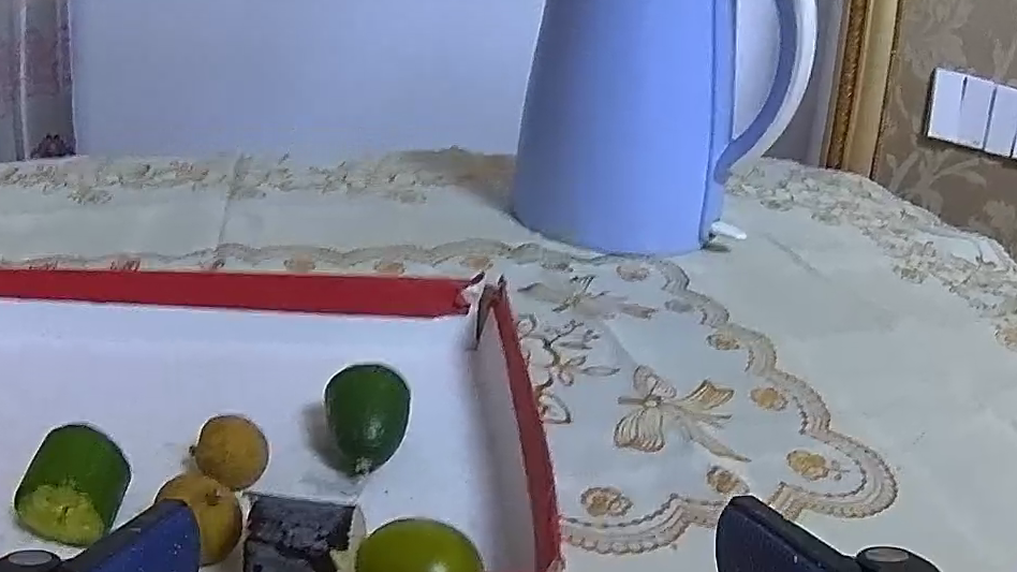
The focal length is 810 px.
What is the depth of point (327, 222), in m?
0.529
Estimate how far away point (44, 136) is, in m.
1.266
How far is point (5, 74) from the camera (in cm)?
115.4
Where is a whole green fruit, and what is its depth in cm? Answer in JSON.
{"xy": [367, 415], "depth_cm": 27.7}
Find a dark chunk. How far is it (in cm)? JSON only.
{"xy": [301, 538], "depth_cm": 20.4}
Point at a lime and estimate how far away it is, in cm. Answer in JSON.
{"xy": [418, 553], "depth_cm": 20.6}
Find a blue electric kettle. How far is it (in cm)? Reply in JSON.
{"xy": [654, 76], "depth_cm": 48.7}
